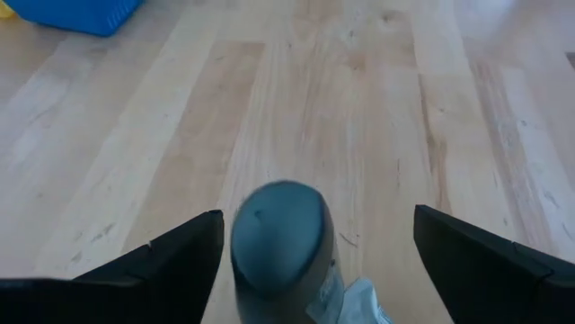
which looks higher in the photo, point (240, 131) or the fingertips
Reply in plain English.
Point (240, 131) is higher in the photo.
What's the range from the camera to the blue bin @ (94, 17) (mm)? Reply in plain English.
About 247 millimetres.
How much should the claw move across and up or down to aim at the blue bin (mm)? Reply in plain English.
178 millimetres left and 90 millimetres up to line up with the blue bin.
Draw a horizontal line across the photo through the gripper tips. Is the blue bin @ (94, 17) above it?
Yes.
